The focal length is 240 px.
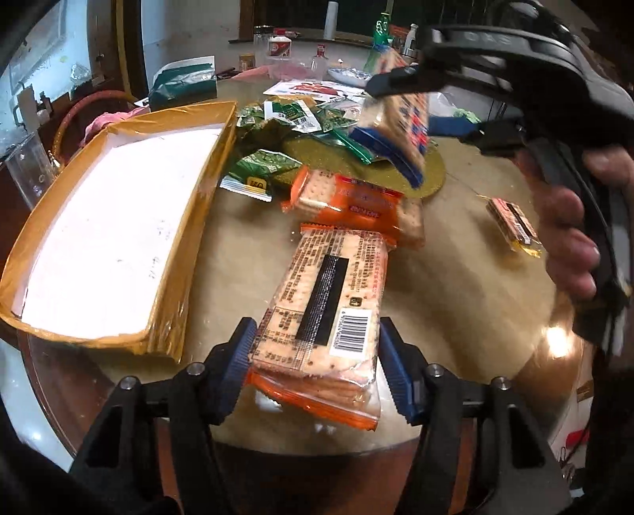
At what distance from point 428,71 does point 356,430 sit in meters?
0.220

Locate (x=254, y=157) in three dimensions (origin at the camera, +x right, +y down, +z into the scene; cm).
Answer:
(-5.5, -9.6, 20.7)

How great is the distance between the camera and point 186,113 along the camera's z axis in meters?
0.242

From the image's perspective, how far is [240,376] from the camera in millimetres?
86

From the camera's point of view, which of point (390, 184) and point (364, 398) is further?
point (390, 184)

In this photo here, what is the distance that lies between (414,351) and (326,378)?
39 mm

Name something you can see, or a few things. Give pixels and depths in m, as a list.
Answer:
- orange cracker pack (325, 301): 0.127 m
- small yellow-edged pack (513, 226): 0.212 m
- yellow-taped box (115, 230): 0.165 m

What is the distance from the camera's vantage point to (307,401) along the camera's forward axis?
100 mm

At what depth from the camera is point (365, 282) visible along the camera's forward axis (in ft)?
0.440

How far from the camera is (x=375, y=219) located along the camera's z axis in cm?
17.6

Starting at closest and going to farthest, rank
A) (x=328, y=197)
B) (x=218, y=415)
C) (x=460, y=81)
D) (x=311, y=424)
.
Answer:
(x=218, y=415) → (x=460, y=81) → (x=311, y=424) → (x=328, y=197)

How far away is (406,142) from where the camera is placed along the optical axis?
0.437 feet

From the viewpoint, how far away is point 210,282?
185 mm

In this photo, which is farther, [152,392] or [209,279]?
[209,279]

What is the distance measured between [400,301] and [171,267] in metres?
0.172

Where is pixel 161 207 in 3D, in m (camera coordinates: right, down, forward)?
(-0.138, -0.049, 0.185)

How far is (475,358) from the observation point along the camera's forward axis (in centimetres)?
16.7

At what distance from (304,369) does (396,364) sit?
0.040 meters
